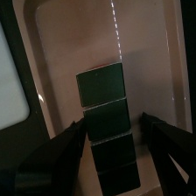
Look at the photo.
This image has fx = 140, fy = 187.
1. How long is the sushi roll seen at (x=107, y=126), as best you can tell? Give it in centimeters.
3.6 centimeters
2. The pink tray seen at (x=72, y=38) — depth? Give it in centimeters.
13.9 centimeters
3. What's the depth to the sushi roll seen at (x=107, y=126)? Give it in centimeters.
12.0 centimeters
